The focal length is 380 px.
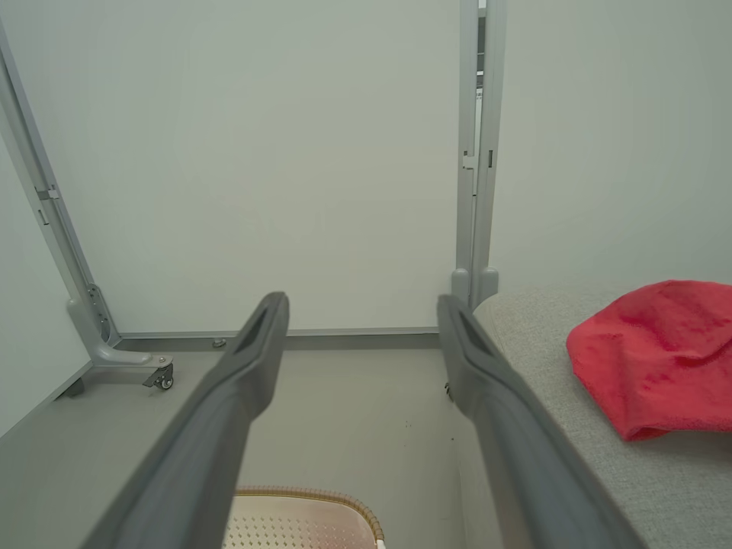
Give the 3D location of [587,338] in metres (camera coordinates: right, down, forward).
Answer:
(0.200, 0.058, 0.346)

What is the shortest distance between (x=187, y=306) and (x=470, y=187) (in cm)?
77.2

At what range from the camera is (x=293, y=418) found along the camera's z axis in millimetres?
803

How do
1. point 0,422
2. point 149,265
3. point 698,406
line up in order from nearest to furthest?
point 698,406, point 0,422, point 149,265

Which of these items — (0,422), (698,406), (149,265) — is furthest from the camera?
(149,265)

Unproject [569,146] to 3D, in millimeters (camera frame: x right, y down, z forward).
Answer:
(405, -255, 756)

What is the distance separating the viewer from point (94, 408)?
0.869 m

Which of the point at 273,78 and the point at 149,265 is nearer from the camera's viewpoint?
the point at 273,78

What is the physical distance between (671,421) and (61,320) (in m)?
1.076

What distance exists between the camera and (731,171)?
0.745m

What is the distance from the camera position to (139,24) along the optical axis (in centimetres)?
70.7

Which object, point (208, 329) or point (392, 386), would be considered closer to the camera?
point (392, 386)

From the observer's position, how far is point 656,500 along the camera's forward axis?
0.245 m

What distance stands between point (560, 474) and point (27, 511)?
0.957 metres

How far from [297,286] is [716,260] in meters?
0.941

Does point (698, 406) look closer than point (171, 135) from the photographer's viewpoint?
Yes

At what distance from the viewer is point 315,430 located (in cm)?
76.6

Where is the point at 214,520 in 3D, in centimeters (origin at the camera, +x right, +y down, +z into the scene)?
(-2.6, 4.3, 6.3)

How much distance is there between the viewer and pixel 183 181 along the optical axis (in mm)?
839

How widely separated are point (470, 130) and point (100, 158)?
2.721ft

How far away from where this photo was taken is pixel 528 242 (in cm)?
84.1

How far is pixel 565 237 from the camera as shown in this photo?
0.829 meters

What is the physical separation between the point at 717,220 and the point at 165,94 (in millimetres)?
1189
